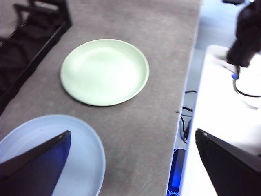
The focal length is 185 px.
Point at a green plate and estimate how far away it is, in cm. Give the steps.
Position in the image: (104, 71)
Edge pixels: (60, 72), (149, 72)
Apparent size = 149 - 60 = 89 px
Physical size ≈ 20.5 cm
Distance = focal length · physical size / apparent size = 185 · 20.5 / 89 = 42.6 cm
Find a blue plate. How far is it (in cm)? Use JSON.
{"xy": [83, 159], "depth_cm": 33.9}
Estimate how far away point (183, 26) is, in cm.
56.2
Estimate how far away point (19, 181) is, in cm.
8.0
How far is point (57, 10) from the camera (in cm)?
50.2
